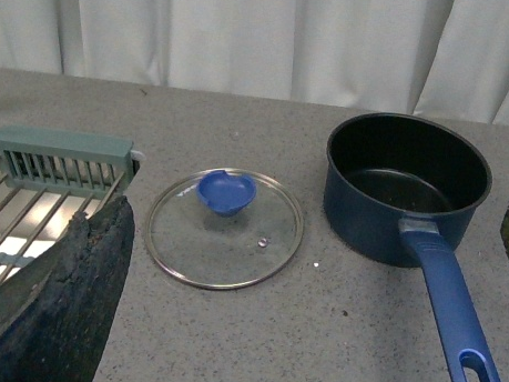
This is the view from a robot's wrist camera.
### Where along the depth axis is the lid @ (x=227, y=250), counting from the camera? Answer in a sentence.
The distance from the camera to the lid @ (x=227, y=250) comes out to 45.3 centimeters.

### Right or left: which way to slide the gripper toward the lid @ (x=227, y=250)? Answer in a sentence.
Aligning the TCP with the lid @ (x=227, y=250) requires a shift to the left.

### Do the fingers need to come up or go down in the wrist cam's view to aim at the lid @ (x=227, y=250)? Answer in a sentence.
The gripper, to aim squarely at the lid @ (x=227, y=250), must move in the image down.

